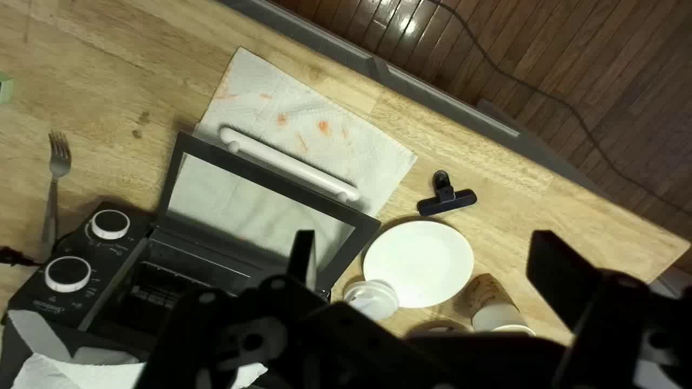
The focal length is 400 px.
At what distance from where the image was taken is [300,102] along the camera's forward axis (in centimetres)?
51.3

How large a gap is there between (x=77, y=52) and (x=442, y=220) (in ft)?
1.742

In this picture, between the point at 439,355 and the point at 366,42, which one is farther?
the point at 366,42

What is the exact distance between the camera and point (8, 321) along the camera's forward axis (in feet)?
1.342

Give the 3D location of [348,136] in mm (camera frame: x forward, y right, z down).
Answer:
(536, 0, -82)

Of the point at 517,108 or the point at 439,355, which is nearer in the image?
the point at 439,355

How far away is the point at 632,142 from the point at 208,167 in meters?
1.614

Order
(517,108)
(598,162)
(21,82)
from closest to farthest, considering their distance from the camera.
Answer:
(21,82)
(517,108)
(598,162)

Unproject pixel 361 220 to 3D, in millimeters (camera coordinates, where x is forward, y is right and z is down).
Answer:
(532, 17, 31)

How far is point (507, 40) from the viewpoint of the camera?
1.342m

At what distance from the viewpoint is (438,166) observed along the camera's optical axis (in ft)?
1.826

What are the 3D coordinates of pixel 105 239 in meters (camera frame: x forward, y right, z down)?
(0.510, -0.313, 0.055)

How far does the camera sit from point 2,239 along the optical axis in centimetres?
61.6

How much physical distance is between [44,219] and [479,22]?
1298 millimetres

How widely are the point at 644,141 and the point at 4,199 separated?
189.6 cm

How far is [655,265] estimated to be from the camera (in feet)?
2.104

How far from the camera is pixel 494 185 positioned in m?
0.572

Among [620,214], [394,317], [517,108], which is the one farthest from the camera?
[517,108]

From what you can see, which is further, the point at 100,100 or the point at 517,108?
the point at 517,108

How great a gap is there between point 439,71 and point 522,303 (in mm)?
938

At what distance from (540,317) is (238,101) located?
0.615 meters

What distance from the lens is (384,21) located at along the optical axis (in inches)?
51.43

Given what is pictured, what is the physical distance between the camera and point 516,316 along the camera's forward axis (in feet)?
1.854
